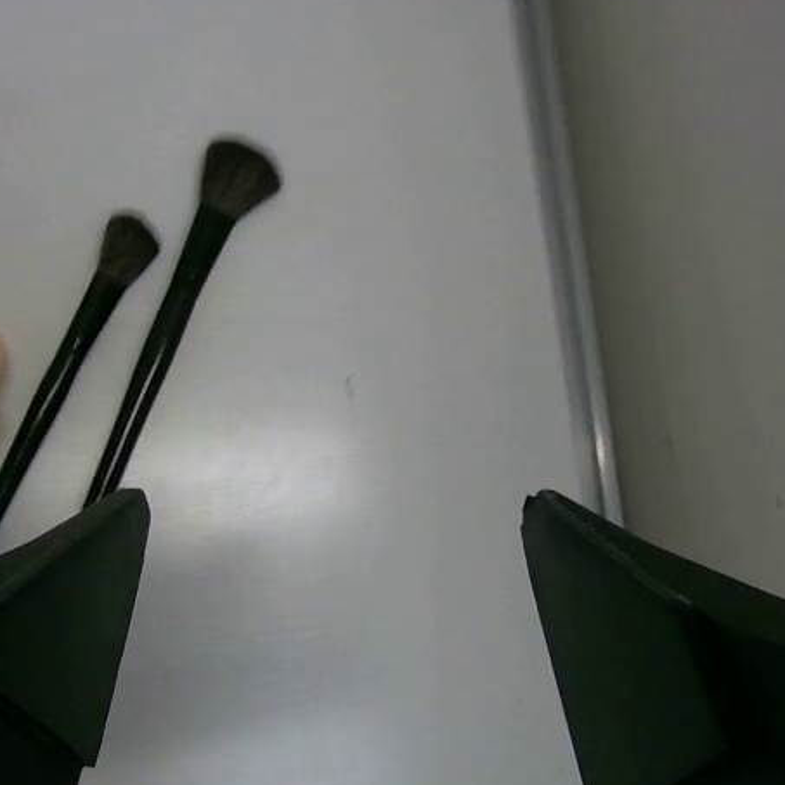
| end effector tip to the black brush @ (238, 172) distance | 22 cm |
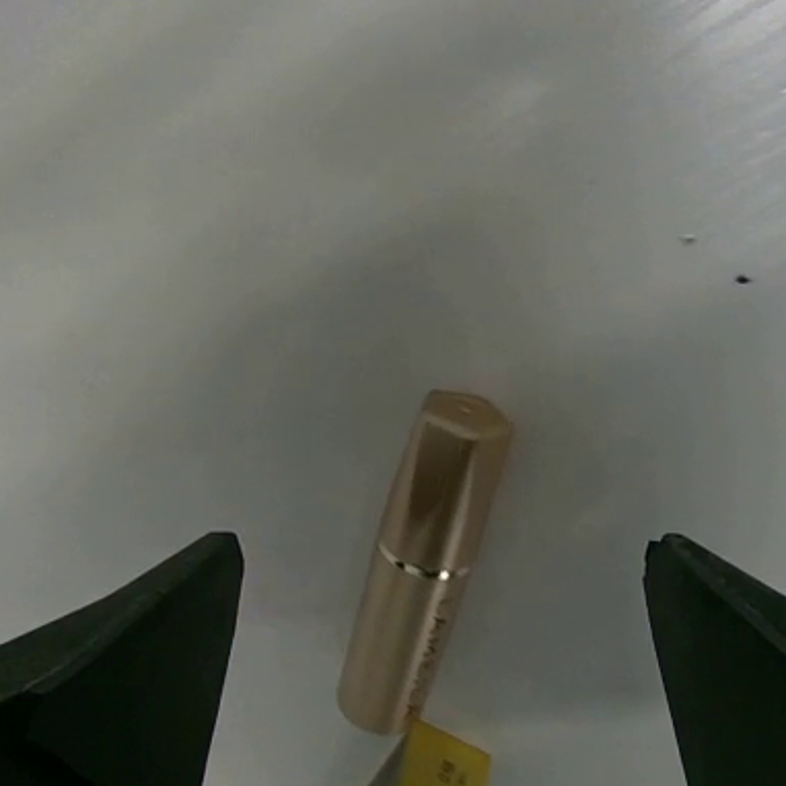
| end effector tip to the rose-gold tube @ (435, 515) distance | 1 cm |
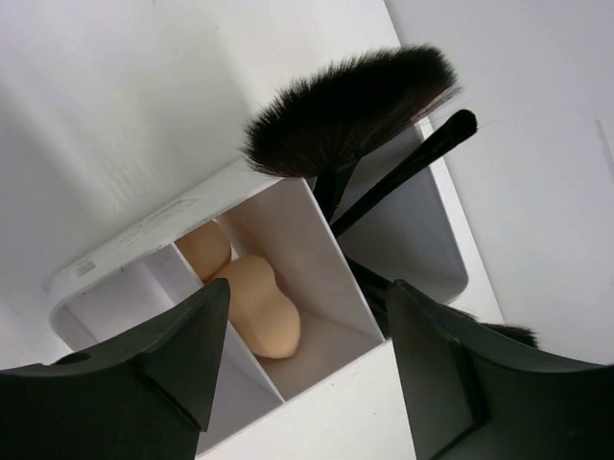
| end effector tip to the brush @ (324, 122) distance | 7 cm |
